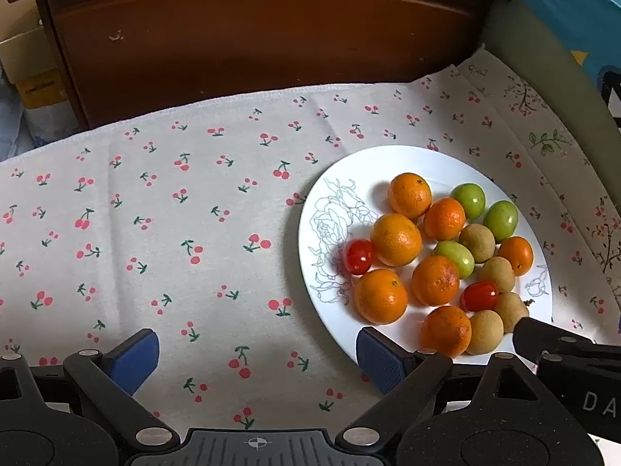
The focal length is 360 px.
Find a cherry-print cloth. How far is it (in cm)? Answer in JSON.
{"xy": [161, 221], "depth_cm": 24.0}
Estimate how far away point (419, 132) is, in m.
0.30
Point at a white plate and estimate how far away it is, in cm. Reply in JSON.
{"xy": [346, 201], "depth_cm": 24.3}
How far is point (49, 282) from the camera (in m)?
0.21
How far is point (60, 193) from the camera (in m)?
0.25
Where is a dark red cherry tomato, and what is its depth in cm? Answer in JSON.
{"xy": [358, 251], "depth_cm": 20.4}
